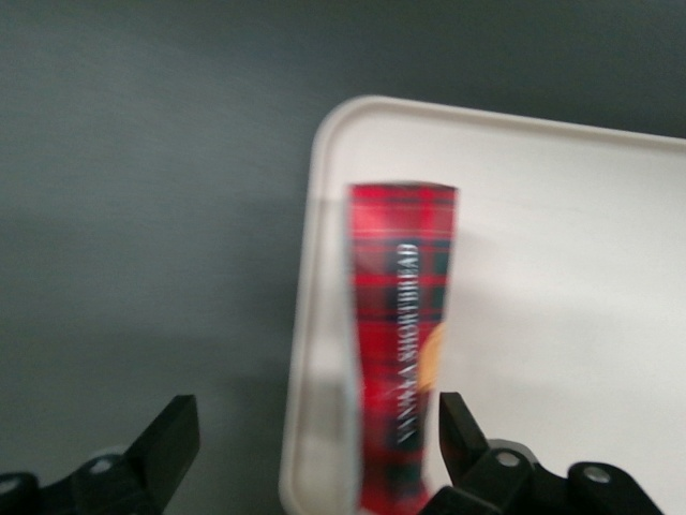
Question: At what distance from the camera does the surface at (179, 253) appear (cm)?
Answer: About 24.3 centimeters.

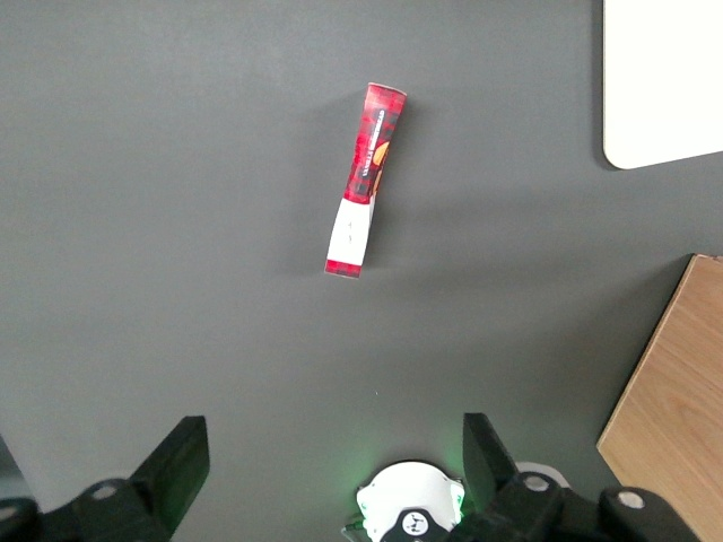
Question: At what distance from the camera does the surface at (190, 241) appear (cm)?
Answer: About 59.5 centimeters.

